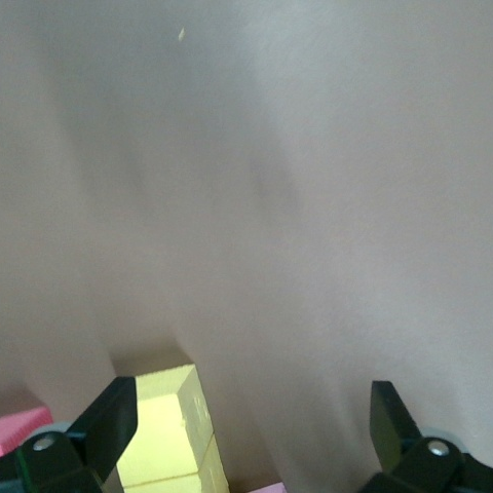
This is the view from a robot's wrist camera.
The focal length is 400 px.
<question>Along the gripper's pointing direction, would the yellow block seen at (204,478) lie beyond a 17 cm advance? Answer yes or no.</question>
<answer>no</answer>
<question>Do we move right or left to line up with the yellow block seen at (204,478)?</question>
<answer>left</answer>
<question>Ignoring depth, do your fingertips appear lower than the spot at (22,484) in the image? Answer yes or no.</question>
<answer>no</answer>
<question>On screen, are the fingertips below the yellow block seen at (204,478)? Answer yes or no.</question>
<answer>no</answer>
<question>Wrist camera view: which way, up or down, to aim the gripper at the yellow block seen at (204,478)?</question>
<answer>down</answer>
